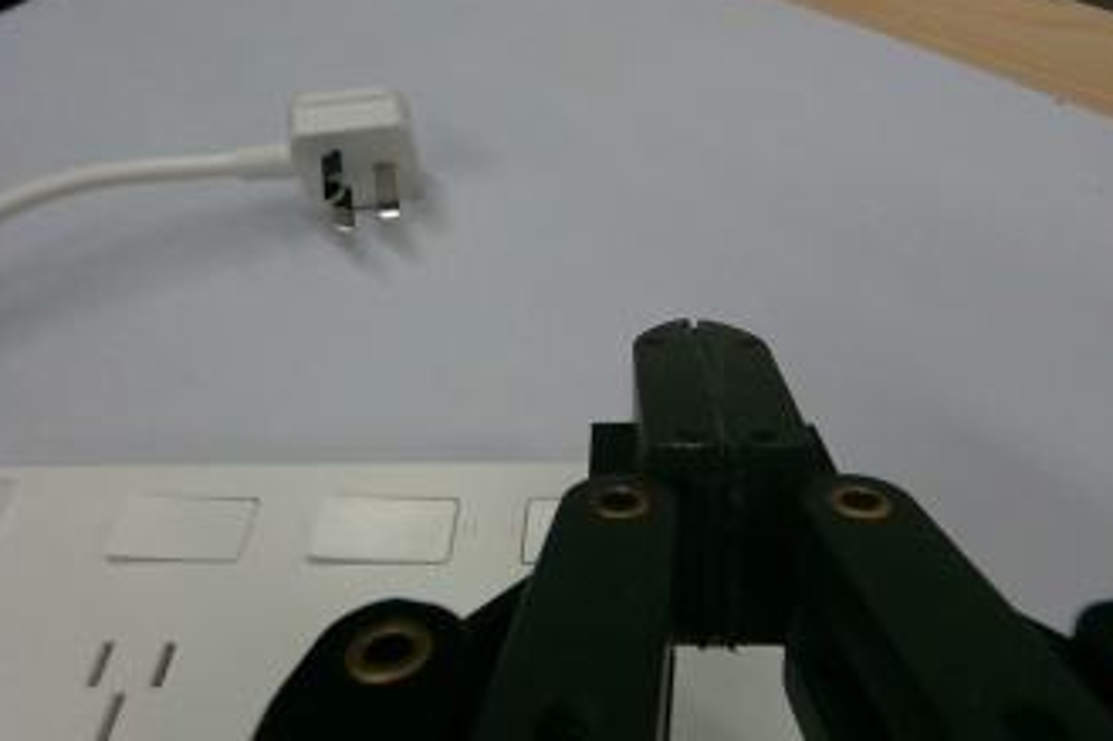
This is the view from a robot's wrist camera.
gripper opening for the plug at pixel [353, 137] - 0.034 metres
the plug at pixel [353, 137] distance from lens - 0.214 metres
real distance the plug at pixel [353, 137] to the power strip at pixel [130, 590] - 0.130 metres
